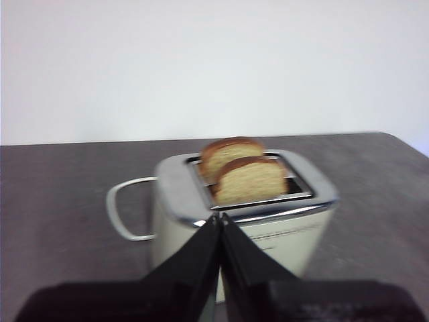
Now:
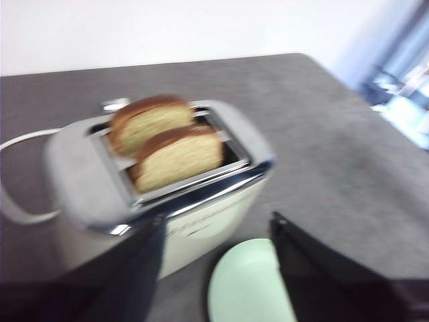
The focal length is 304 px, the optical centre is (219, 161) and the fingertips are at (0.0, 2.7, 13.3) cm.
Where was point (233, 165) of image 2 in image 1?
[296, 194]
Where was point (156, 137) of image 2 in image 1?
[232, 162]
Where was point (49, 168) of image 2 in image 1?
[156, 179]
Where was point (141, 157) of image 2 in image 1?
[220, 174]
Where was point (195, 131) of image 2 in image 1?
[263, 159]
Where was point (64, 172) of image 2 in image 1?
[166, 182]
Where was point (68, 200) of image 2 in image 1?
[166, 199]
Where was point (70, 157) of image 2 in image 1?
[170, 174]
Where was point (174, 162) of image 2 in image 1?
[246, 184]
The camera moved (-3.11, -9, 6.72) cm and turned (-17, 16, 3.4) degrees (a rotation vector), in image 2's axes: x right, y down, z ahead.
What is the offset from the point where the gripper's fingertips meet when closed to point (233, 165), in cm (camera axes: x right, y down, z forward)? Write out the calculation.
Same point in image 1: (296, 194)
Lens distortion: small
Corrected for the turn = (296, 194) rotated by (17, -16, -3.4) degrees = (208, 101)
Parallax in y = 101 - 165 = -64 px
Pixels from centre = 101 - 161 = -60 px
Depth = (focal length × move down - pixels from centre × move ahead) / parallax = (304 × (-9) - (-60) × 6.72) / (-64) = (-2736 - (-403.2)) / (-64) = -2332.8 / (-64) = 36.5 cm
Right of the camera = (x - centre x) × depth / focal length = (233 - 219) × 36.5 / 304 = 1.7 cm
Down from the camera = (y - centre y) × depth / focal length = (165 - 161) × 36.5 / 304 = 0.5 cm
From the fingertips = (right, down, depth) - fingertips = (1.7, 0.5, 36.5) - (0.0, 2.7, 13.3) = (1.7, -2.2, 23.2) cm
If I closed now, would that point be between the fingertips? no
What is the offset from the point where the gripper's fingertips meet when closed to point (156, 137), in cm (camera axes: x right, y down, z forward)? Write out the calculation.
Same point in image 1: (232, 162)
Lens distortion: small
Corrected for the turn = (232, 162) rotated by (17, -16, -3.4) degrees = (141, 69)
Parallax in y = 69 - 137 = -68 px
Pixels from centre = 69 - 161 = -92 px
Depth = (focal length × move down - pixels from centre × move ahead) / parallax = (304 × (-9) - (-92) × 6.72) / (-68) = (-2736 - (-618.24)) / (-68) = -2117.76 / (-68) = 31.1 cm
Right of the camera = (x - centre x) × depth / focal length = (156 - 219) × 31.1 / 304 = -6.4 cm
Down from the camera = (y - centre y) × depth / focal length = (137 - 161) × 31.1 / 304 = -2.5 cm
From the fingertips = (right, down, depth) - fingertips = (-6.4, -2.5, 31.1) - (0.0, 2.7, 13.3) = (-6.4, -5.2, 17.8) cm
If I closed now, would that point be between the fingertips? no
